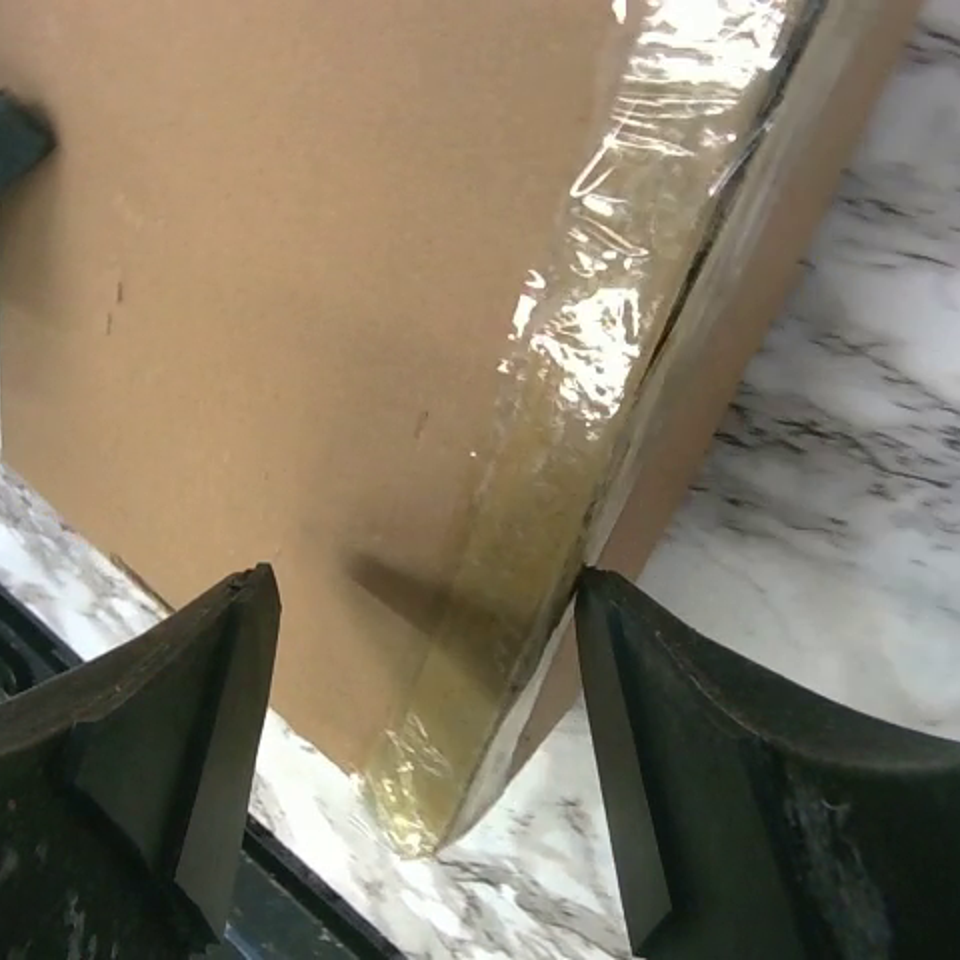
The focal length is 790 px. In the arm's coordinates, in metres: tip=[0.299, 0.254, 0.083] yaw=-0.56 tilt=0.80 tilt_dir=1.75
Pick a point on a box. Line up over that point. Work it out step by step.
Box: pixel (273, 355)
Spot straight below the gripper: (423, 588)
Error right in the image ~ -0.037 m
Error up in the image ~ 0.042 m
Image right, in the arm's axes = (cos(yaw), sin(yaw)) = (cos(-0.56), sin(-0.56)) = (0.847, -0.531)
Image up, in the arm's axes = (-sin(yaw), cos(yaw)) = (0.531, 0.847)
Move = error right * image right + error up * image up = -0.037 * (0.847, -0.531) + 0.042 * (0.531, 0.847) = (-0.009, 0.055) m
New position = tip + move = (0.299, 0.254) + (-0.009, 0.055) = (0.290, 0.309) m
Length of the move = sqrt((-0.009)**2 + 0.055**2) = 0.056 m
Lined up to begin with (within 0.02 m)? 0.056 >= 0.02, so no
